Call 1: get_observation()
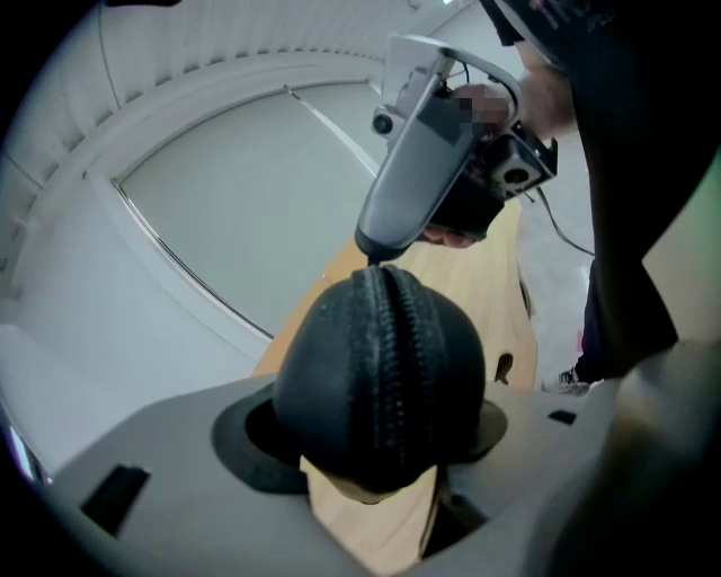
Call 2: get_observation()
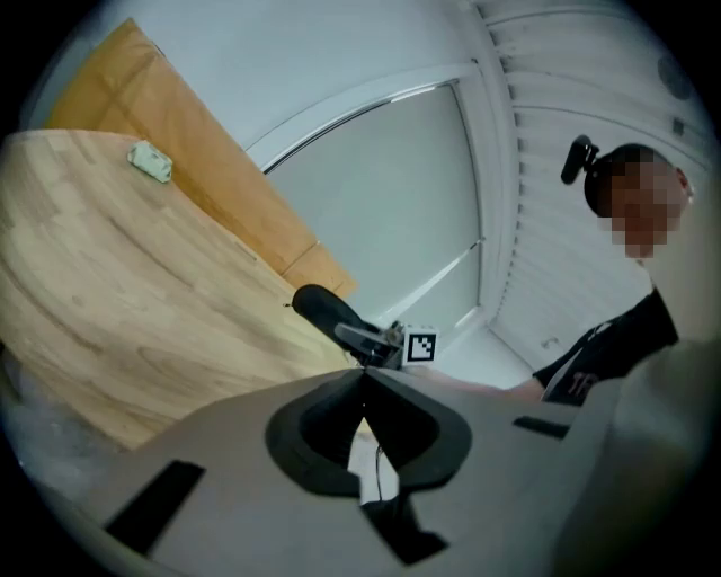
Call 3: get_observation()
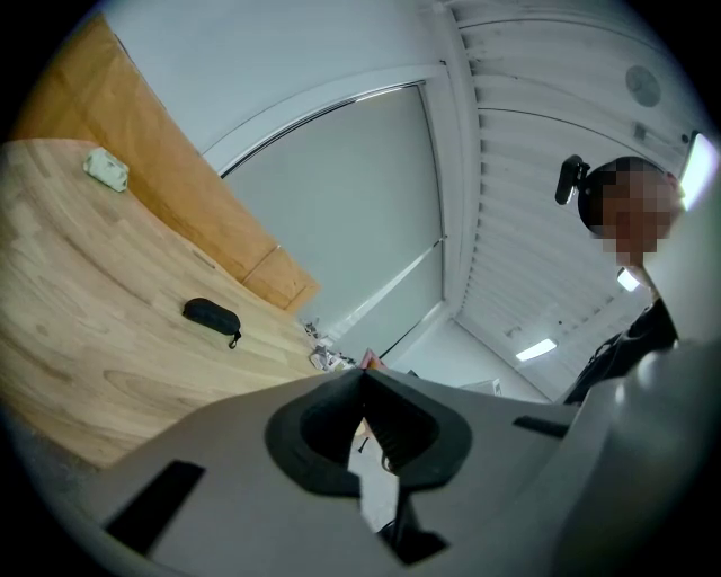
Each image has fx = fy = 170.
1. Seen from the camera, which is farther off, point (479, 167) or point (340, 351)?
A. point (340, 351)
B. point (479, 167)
A
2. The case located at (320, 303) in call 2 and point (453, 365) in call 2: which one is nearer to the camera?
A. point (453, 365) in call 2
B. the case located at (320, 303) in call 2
B
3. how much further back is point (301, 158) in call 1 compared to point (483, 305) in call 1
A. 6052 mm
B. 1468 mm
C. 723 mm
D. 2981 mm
C
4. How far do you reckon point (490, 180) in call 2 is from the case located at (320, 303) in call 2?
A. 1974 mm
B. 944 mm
A
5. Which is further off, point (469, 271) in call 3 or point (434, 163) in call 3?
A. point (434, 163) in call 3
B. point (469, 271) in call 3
B
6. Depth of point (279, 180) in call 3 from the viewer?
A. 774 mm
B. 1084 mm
A
